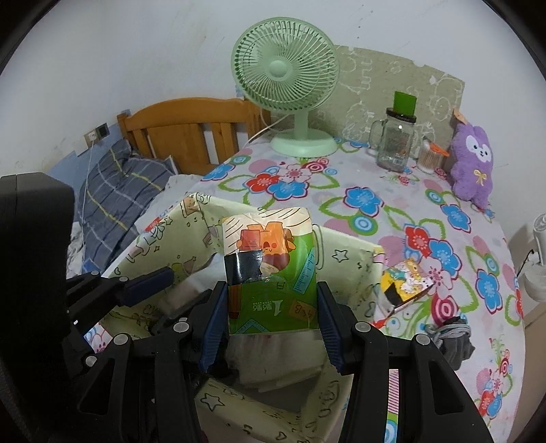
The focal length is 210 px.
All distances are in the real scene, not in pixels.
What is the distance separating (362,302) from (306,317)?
0.05m

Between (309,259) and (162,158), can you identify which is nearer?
(309,259)

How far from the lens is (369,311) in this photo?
0.376 feet

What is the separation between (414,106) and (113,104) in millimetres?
1484

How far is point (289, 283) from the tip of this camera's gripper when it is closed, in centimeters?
2.4

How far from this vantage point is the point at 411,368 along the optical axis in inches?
2.07

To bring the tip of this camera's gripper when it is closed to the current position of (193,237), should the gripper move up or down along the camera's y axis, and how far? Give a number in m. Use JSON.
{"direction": "up", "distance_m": 0.032}

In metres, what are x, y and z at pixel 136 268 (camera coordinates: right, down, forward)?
(-0.122, 0.031, 0.162)

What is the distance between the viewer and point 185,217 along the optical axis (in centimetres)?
20.5

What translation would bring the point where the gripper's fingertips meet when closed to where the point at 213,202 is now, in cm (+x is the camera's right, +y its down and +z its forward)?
(-5.7, -6.7, 7.1)

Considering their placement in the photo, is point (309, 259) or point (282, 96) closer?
point (309, 259)

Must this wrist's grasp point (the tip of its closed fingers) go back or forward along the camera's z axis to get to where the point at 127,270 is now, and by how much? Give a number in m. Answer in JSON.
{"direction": "forward", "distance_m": 0.024}

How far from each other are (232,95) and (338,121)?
1.192ft

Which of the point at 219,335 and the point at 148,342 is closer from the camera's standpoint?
the point at 148,342

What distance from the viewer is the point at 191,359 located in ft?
0.21

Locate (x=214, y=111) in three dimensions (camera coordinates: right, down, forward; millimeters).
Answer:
(-201, -431, 631)

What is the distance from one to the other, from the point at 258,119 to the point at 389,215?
0.49m

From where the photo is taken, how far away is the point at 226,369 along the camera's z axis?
6.02 inches

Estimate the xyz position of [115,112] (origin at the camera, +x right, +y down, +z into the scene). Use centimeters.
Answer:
(-96.7, -75.4, 87.4)

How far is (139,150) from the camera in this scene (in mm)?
973

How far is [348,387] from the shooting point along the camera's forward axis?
0.274ft

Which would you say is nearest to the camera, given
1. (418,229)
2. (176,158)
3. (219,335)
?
(219,335)

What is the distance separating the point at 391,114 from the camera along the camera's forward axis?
33.7cm

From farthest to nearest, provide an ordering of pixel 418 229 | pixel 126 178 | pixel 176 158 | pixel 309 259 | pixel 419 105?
pixel 176 158, pixel 126 178, pixel 419 105, pixel 418 229, pixel 309 259

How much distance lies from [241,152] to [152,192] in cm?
47.6

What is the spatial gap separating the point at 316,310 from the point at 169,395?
0.272ft

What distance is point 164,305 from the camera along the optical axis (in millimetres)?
195
